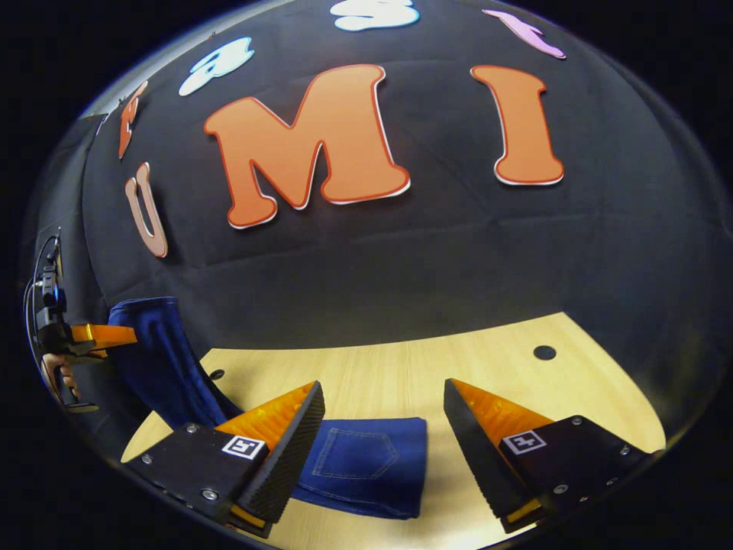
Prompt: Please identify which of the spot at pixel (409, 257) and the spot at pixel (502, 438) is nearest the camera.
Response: the spot at pixel (502, 438)

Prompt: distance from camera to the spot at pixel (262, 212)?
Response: 44.0 centimeters

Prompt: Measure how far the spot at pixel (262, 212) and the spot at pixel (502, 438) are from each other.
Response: 50.5 centimeters

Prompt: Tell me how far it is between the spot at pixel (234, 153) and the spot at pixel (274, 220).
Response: 18.6 centimeters

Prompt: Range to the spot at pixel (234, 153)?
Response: 37.6 centimeters

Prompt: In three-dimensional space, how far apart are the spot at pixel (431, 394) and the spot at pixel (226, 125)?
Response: 72.8 centimeters

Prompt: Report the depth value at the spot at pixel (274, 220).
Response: 44.8 centimeters

